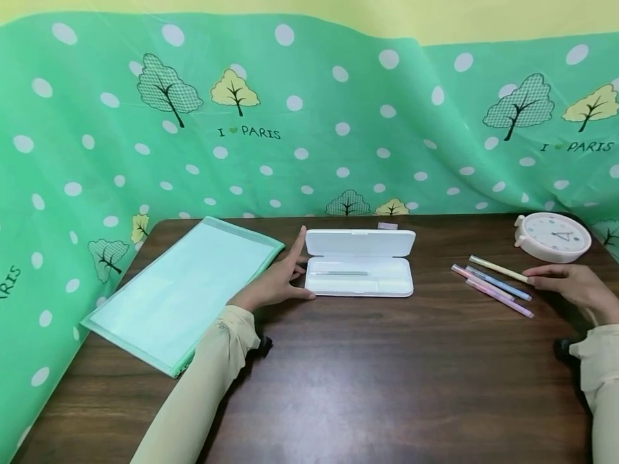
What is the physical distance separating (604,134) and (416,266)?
40.5cm

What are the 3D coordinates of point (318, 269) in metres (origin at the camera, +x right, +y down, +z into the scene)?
(0.019, 0.083, 0.601)

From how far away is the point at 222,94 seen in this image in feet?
1.641

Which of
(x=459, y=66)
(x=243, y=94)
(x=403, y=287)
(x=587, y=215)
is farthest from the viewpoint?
(x=587, y=215)

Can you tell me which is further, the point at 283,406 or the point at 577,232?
the point at 577,232

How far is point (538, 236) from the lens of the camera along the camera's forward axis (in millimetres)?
589

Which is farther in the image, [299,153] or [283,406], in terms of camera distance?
[299,153]

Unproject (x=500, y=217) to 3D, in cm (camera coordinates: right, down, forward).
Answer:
(45.2, -3.8, 68.3)

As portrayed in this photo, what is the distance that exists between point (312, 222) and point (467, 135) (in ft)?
1.307

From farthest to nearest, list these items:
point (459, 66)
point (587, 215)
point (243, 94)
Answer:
point (587, 215) > point (243, 94) > point (459, 66)

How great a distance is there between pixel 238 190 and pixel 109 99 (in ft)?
0.890

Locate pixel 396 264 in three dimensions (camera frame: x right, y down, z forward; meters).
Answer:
(0.172, 0.072, 0.585)

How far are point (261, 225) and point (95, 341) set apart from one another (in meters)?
0.388

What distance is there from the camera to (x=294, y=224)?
2.403 feet

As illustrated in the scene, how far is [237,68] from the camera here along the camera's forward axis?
17.99 inches

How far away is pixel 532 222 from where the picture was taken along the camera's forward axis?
61.7cm

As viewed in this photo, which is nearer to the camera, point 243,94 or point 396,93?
point 396,93

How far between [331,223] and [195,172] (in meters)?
0.330

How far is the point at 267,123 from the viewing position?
1.749ft

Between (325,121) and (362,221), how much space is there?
0.991ft

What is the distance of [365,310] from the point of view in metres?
0.539

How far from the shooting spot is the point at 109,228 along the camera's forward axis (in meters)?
0.633

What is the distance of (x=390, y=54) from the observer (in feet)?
1.232
